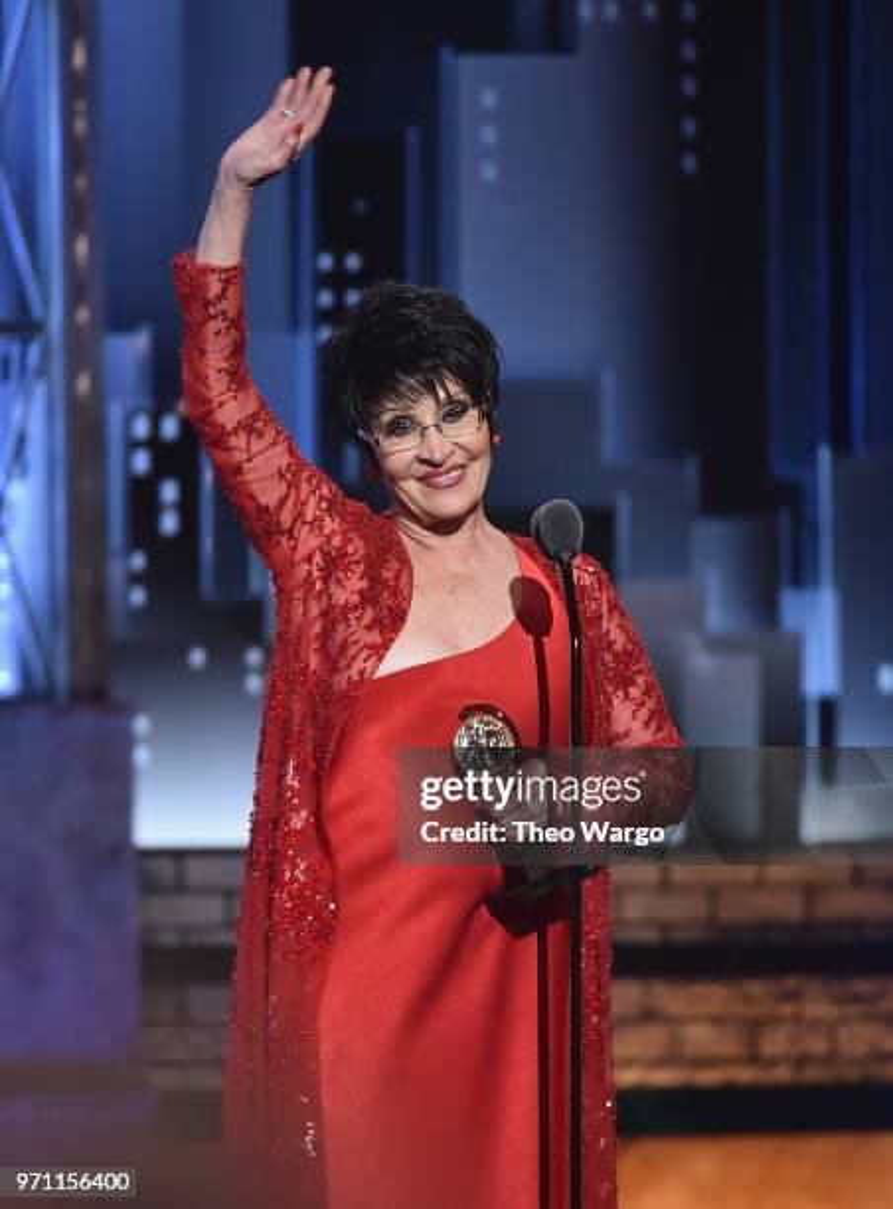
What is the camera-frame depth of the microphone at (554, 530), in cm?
1099.7
